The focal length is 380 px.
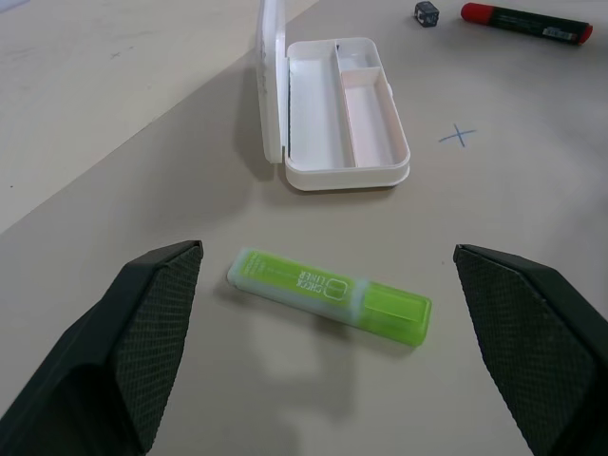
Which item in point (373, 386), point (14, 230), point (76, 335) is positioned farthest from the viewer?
point (14, 230)

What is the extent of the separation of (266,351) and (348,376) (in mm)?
43

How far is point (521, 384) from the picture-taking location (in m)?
0.073

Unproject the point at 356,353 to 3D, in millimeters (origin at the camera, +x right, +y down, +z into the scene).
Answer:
(27, 63, 186)

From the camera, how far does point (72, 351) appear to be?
0.190ft

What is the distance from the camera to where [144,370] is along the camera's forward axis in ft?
0.218

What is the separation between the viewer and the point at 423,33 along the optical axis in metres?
0.403

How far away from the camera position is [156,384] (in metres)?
0.071

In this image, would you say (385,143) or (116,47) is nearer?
(385,143)

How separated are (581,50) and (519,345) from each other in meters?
0.426

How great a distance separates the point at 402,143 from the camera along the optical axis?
0.266 meters

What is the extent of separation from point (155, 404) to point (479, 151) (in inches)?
10.73

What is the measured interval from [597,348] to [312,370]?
14.1cm

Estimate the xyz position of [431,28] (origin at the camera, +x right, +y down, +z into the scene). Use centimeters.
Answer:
(14.3, -22.2, 40.9)

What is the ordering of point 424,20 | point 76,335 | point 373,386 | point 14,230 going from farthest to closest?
point 424,20, point 14,230, point 373,386, point 76,335

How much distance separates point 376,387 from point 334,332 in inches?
1.34

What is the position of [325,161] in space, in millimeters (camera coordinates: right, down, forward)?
(17, -50, 278)

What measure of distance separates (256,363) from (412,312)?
0.082m

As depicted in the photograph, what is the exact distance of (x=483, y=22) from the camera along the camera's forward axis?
1.346 ft

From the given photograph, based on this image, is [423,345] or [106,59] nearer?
[423,345]

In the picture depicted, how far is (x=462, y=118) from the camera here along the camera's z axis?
29.9 cm

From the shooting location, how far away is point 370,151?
28.0 cm
